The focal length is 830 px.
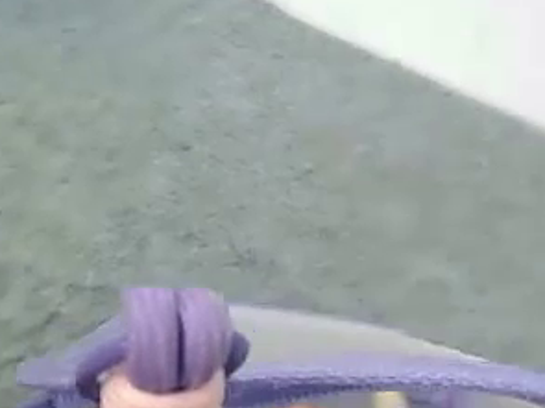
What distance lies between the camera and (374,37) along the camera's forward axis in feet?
1.791

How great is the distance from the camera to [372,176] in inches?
17.52

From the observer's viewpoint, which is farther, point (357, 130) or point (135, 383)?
point (357, 130)

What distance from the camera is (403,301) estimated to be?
37.7 centimetres

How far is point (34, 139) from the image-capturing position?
423mm

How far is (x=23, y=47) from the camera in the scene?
1.606 feet

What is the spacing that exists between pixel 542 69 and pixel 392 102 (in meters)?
0.085

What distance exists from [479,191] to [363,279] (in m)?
0.105

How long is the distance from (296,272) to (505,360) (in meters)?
0.097

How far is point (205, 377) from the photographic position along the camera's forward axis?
0.326ft

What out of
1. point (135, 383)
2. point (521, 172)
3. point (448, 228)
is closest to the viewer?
point (135, 383)

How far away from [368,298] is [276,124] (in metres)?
0.134

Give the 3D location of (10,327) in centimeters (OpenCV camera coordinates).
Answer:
(-10.5, 5.0, 32.6)

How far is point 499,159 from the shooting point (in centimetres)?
47.7

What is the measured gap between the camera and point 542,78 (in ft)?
1.642

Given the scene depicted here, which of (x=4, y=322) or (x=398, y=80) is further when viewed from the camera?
(x=398, y=80)

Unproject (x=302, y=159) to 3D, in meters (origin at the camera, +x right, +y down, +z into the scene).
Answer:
(0.016, -0.023, 0.447)

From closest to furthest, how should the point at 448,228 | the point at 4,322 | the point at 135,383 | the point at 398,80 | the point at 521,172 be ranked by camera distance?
the point at 135,383 → the point at 4,322 → the point at 448,228 → the point at 521,172 → the point at 398,80

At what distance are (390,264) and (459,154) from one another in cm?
10.8

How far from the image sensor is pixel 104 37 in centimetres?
51.1

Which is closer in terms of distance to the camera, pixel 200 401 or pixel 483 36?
pixel 200 401

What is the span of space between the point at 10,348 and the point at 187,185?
0.431 feet

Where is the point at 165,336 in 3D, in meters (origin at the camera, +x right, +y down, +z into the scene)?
(-0.013, 0.016, 0.097)
